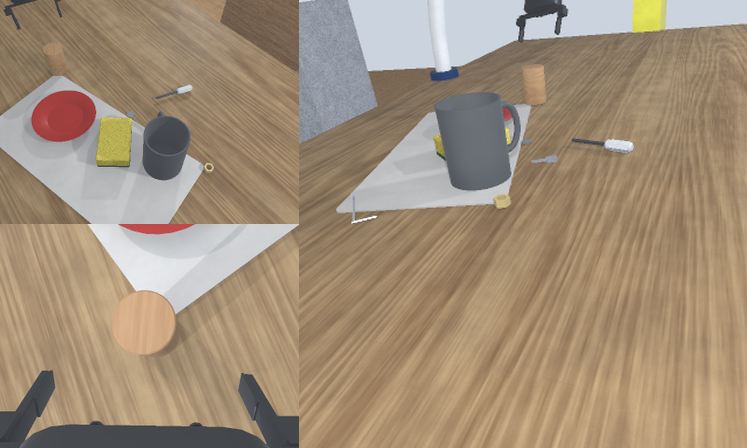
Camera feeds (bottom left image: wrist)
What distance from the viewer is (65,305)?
0.309 meters

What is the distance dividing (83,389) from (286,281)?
22.9 centimetres

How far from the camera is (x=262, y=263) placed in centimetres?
28.4

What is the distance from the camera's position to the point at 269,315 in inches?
10.97

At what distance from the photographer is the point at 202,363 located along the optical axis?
11.14 inches

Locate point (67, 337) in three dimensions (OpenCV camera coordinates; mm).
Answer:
(-88, 2, 305)

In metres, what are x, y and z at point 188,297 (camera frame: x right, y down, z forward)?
(0.039, -0.039, 0.289)

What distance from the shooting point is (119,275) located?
0.997ft

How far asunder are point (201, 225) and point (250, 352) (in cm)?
13.7

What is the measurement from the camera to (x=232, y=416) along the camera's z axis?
10.78 inches

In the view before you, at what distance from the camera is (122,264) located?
30.2cm

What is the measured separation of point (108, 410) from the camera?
0.291 m

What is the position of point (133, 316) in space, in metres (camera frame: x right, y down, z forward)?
(-0.012, -0.015, 0.214)

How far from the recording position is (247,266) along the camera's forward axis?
0.940 feet
